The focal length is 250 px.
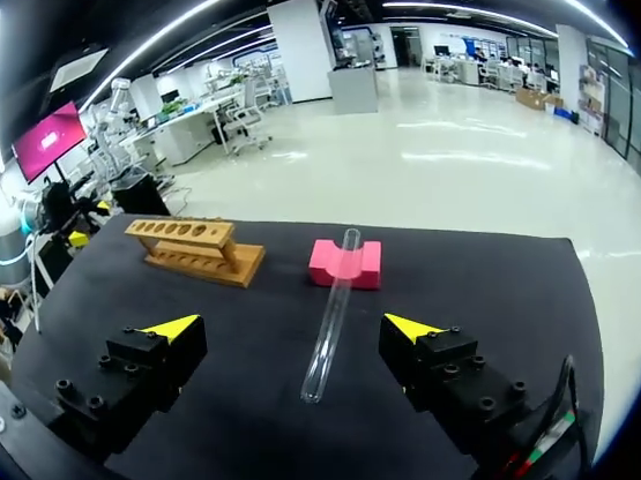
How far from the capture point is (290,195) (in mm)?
2001

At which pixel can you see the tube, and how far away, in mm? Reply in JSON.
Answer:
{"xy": [332, 315], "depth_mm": 254}

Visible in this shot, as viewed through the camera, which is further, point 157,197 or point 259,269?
point 157,197

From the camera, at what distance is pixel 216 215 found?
1.97 m

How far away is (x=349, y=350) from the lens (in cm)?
22.8

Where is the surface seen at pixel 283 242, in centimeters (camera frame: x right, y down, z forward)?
(-5.5, 0.4, 36.3)

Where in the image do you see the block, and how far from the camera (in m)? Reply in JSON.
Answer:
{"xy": [345, 264], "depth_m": 0.284}

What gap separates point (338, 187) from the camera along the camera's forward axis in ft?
6.47

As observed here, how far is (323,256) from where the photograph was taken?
279 millimetres

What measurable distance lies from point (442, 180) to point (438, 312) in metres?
1.92

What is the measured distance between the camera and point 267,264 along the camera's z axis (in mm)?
334

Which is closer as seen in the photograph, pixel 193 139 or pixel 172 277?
pixel 172 277

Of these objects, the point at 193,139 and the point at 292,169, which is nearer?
the point at 292,169

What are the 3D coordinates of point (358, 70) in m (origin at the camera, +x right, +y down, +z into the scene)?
(0.616, -2.465, 2.929)

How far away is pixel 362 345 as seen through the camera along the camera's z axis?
230 mm

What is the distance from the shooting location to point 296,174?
224.4 cm

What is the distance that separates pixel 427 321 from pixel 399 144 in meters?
2.54

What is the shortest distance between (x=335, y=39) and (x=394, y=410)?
19.533 feet

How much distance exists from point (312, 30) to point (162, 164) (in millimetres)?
3790
